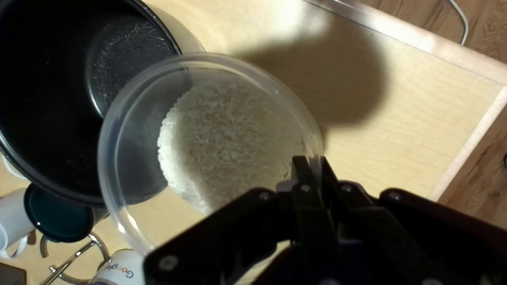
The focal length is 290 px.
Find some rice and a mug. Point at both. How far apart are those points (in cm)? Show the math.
Rice: pixel (229, 143), depth ≈ 19.4 cm
Mug: pixel (16, 226), depth ≈ 47.5 cm
Difference in the image plane ≈ 39.5 cm
Depth difference = 47.5 − 19.4 = 28.1 cm
Total distance = √(difference in the image plane² + depth difference²) = √(39.5² + 28.1²) = 48.5 cm
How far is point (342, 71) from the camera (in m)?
0.395
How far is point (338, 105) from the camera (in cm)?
41.0
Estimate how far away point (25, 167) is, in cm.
31.8
